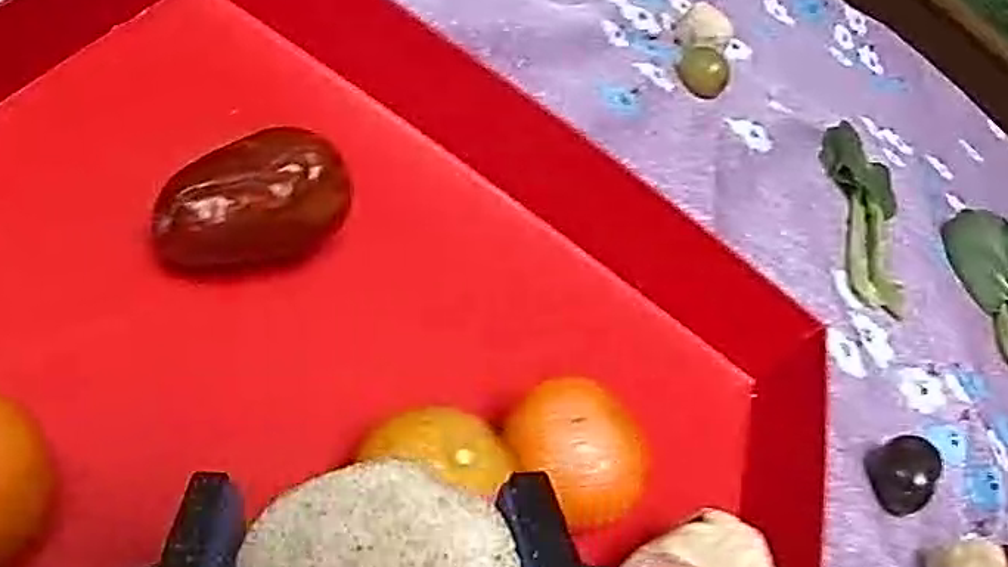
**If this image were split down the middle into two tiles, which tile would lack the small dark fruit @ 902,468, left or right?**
Left

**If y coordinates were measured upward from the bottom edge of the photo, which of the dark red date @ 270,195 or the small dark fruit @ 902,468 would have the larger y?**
The dark red date

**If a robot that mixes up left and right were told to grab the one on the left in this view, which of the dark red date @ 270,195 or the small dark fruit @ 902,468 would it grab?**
The small dark fruit

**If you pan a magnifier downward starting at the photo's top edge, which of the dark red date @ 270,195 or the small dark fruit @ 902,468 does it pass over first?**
The dark red date

